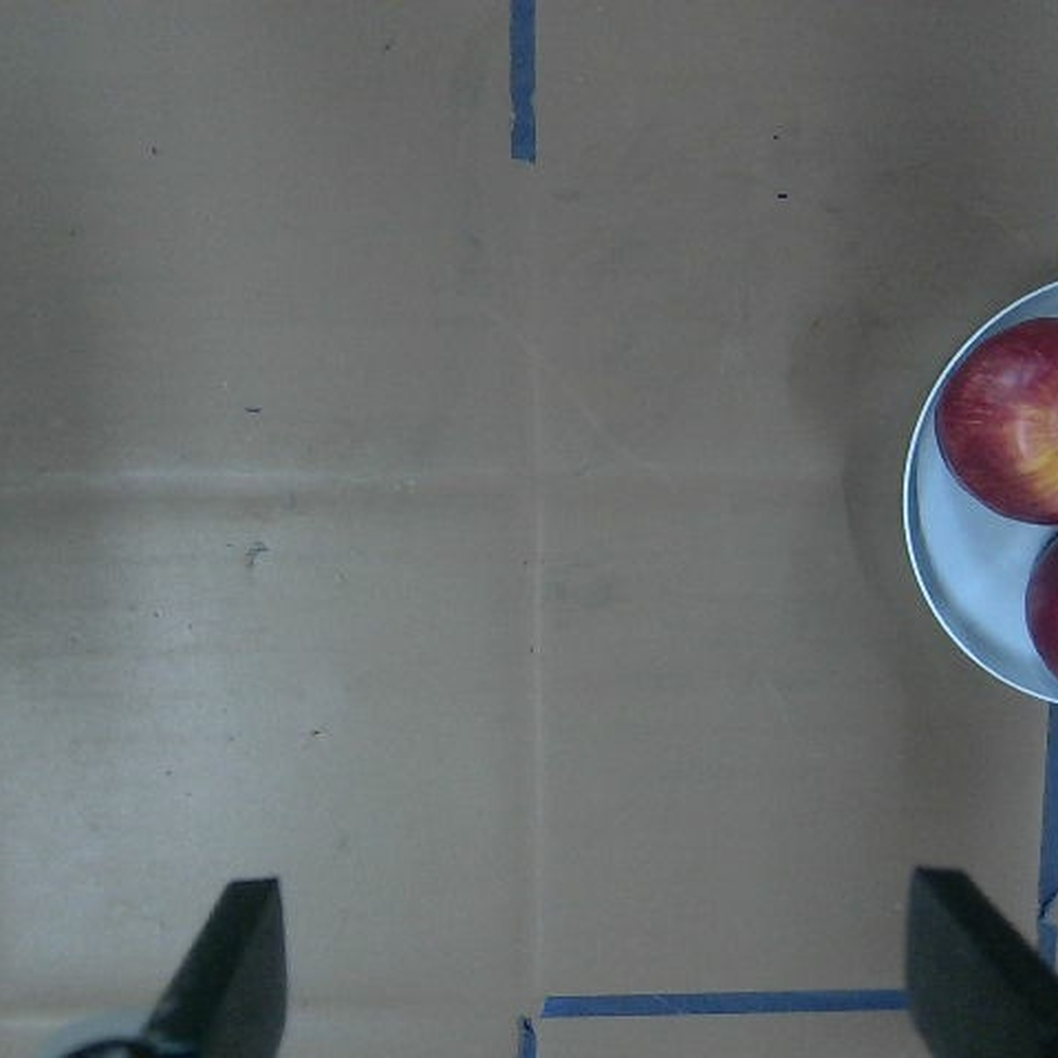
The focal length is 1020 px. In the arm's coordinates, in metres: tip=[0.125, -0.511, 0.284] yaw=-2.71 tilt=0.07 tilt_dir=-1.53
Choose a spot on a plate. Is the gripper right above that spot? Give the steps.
Plate: pixel (973, 556)
Going straight down, the gripper lands at: (529, 643)
Gap right in the image ≈ 0.188 m
Gap up in the image ≈ 0.033 m
Image right, in the arm's axes = (cos(yaw), sin(yaw)) = (cos(-2.71), sin(-2.71)) = (-0.908, -0.418)
Image up, in the arm's axes = (-sin(yaw), cos(yaw)) = (0.418, -0.908)
Move = gap right * image right + gap up * image up = 0.188 * (-0.908, -0.418) + 0.033 * (0.418, -0.908) = (-0.157, -0.109) m
Goal = tip + move = (0.125, -0.511) + (-0.157, -0.109) = (-0.032, -0.620) m
Distance to move = sqrt((-0.157)^2 + (-0.109)^2) = 0.191 m
Lined up (within 0.02 m)? 0.191 >= 0.02, so no
